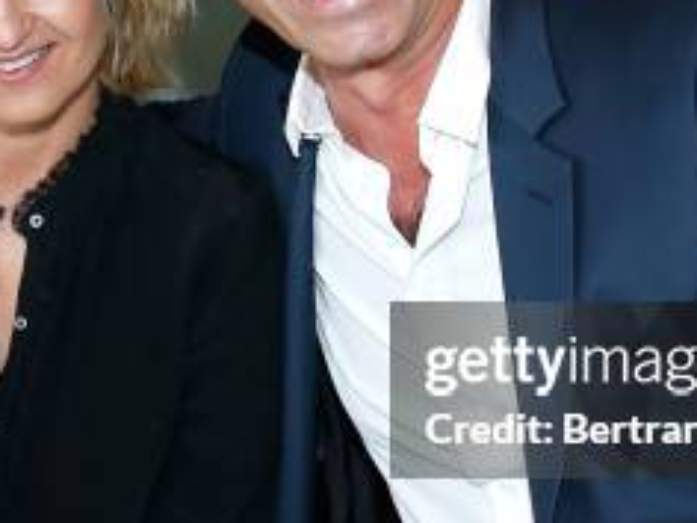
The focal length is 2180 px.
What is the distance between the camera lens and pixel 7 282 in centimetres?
212

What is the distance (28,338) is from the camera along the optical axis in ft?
6.80

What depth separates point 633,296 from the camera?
5.95ft

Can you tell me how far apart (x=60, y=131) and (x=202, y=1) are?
2818 mm

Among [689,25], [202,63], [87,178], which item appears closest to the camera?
[689,25]

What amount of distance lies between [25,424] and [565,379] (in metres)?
0.54

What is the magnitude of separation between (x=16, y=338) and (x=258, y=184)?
0.90 ft

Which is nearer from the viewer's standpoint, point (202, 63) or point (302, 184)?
point (302, 184)

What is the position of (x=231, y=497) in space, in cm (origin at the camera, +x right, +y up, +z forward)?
(-11, -22, 204)

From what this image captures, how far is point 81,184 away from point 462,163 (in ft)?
1.39

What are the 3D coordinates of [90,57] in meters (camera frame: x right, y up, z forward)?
(-0.25, 0.20, 2.13)

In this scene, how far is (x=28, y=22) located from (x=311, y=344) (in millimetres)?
414

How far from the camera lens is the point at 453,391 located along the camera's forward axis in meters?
1.91

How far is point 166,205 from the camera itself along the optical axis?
2.10 metres

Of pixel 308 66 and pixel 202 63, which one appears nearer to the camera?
pixel 308 66

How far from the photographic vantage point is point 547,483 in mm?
1817

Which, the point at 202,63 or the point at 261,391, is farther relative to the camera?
the point at 202,63

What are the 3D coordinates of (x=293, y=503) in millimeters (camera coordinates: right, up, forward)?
(-50, -222, 2013)

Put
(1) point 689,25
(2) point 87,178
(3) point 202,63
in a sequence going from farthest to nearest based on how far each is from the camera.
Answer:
(3) point 202,63 → (2) point 87,178 → (1) point 689,25

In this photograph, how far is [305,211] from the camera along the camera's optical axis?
2002mm

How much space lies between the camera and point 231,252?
2064 mm

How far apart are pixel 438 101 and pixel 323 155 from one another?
0.17 metres

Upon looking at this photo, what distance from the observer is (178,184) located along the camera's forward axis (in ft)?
6.92
